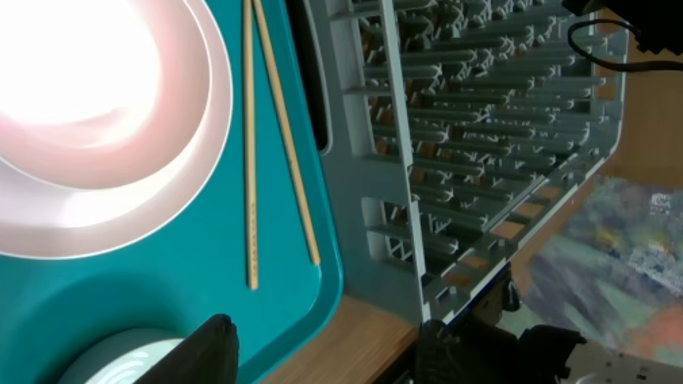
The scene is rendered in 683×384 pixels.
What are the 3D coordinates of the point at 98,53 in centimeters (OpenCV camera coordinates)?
(-14.0, -7.9, 24.5)

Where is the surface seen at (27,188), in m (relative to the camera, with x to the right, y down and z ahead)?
(-0.172, -0.002, 0.234)

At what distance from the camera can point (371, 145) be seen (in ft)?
1.093

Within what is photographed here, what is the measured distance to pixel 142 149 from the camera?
25.6cm

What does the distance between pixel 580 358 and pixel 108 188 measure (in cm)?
46.4

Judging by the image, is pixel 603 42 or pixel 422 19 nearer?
pixel 422 19

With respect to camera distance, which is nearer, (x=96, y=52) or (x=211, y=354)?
(x=211, y=354)

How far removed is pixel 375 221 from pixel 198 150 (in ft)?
0.499

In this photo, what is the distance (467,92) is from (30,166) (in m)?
0.393

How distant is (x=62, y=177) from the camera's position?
0.706 ft

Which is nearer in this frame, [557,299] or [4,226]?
[4,226]

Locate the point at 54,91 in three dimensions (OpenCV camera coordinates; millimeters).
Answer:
(-157, -55, 233)

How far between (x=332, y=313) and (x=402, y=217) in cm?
13.2

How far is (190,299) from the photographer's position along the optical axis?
324 mm

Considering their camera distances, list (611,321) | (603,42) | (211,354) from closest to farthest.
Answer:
1. (211,354)
2. (603,42)
3. (611,321)

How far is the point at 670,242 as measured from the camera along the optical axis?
0.848 m

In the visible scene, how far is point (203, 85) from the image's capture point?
0.835 feet

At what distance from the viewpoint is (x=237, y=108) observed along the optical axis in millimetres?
320

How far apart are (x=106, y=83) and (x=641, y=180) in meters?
0.917

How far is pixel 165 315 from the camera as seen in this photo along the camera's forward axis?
31.3 centimetres

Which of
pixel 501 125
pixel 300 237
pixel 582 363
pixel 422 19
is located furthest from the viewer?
pixel 501 125

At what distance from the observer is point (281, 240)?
37.5 centimetres

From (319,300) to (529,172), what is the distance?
0.335 meters
